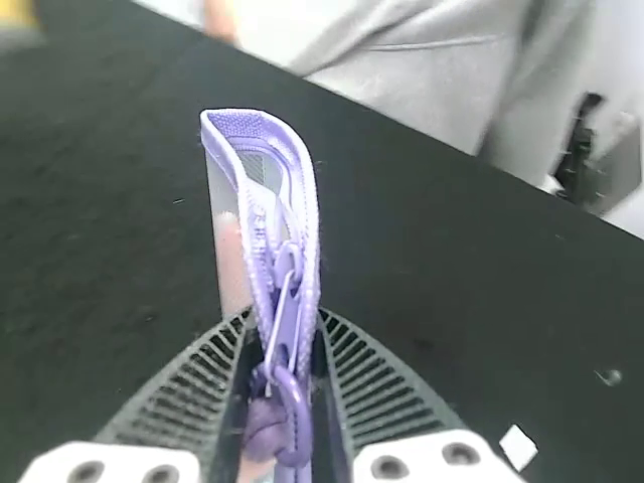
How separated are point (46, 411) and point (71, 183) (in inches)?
7.10

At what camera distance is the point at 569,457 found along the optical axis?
327 millimetres

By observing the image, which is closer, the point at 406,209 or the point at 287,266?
the point at 287,266

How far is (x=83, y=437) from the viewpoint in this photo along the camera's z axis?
28.3cm

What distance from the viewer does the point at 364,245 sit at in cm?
39.2

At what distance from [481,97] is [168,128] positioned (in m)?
0.339

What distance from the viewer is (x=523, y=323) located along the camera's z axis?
0.378 metres

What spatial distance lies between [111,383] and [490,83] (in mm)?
469

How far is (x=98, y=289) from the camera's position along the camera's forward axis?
1.096 ft

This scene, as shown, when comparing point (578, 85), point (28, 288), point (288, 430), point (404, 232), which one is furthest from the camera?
point (578, 85)

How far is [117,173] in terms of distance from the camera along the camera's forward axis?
0.389m

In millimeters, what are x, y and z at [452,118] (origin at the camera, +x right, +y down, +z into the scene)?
(155, -137, 525)

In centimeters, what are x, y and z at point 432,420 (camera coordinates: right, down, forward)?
(2.2, 3.5, 8.7)

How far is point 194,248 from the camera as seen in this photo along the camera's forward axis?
1.193 feet

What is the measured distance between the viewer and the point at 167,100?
0.442m

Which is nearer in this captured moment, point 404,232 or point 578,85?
point 404,232

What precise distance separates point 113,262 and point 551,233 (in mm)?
386
